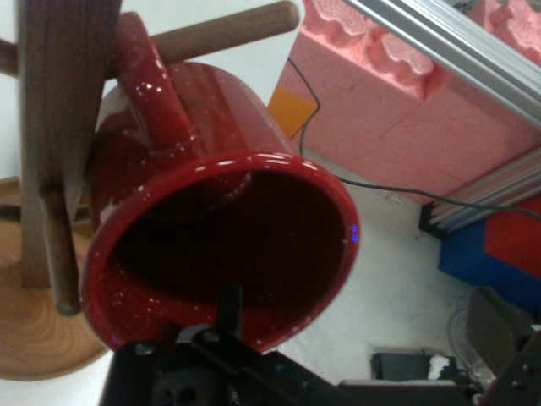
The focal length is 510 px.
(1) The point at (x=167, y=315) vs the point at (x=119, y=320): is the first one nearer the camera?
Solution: No
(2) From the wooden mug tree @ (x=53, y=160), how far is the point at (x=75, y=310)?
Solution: 5.6 centimetres
